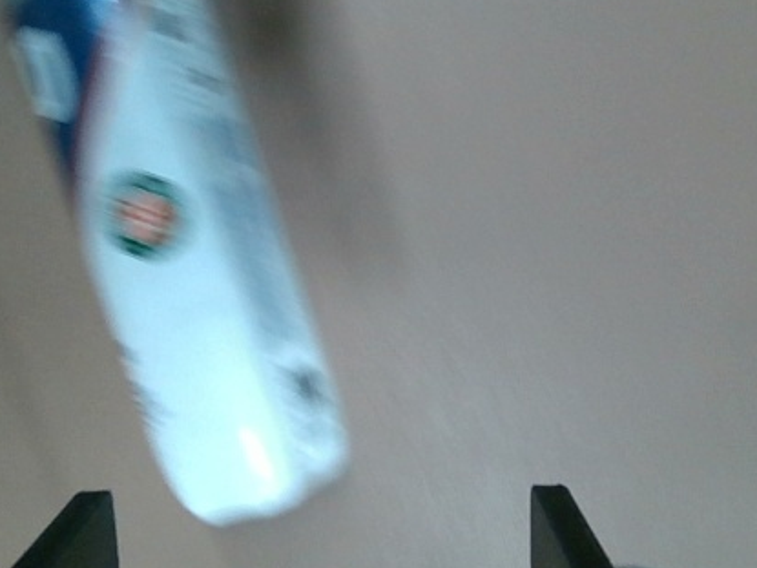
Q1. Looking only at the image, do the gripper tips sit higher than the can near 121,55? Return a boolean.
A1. False

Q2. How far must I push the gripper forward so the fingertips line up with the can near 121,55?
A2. 8.8cm

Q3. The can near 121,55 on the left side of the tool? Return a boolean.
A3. True

